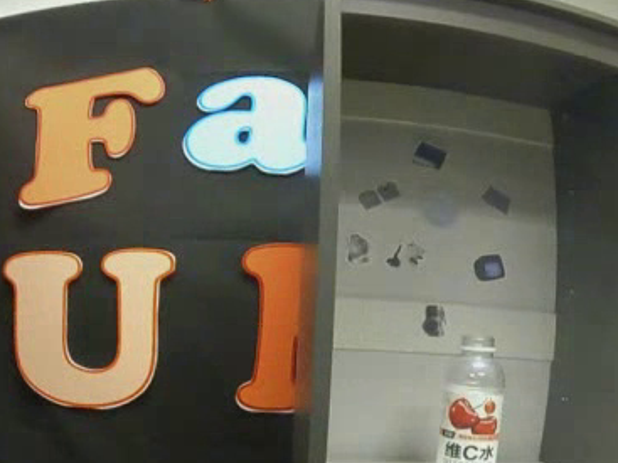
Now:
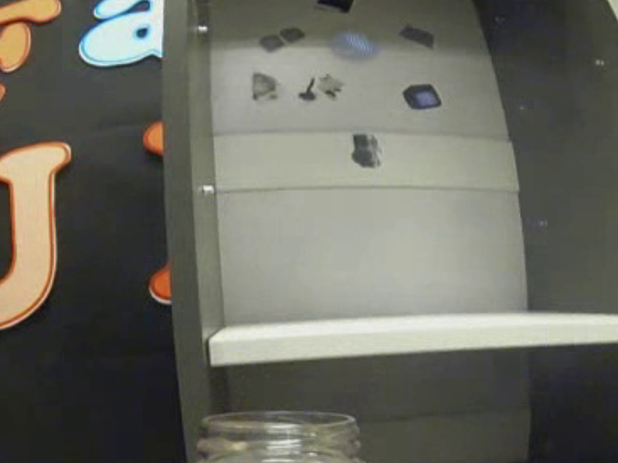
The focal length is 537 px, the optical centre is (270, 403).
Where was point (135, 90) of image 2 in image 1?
[236, 203]
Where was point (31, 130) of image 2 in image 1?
[137, 227]
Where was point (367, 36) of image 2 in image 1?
[453, 198]
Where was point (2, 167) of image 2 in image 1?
[110, 263]
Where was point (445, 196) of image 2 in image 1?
[492, 362]
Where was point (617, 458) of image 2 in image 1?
out of view
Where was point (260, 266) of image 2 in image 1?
[338, 412]
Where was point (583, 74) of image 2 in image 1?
out of view
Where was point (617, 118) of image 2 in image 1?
out of view
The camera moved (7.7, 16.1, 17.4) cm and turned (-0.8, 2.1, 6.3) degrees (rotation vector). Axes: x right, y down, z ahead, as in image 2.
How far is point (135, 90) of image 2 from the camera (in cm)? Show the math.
In image 1: (236, 203)
Lens distortion: too large to triangulate
Estimated depth ≈ 69.7 cm
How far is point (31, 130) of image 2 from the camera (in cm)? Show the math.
In image 1: (137, 227)
Lens distortion: too large to triangulate
Estimated depth ≈ 69.5 cm
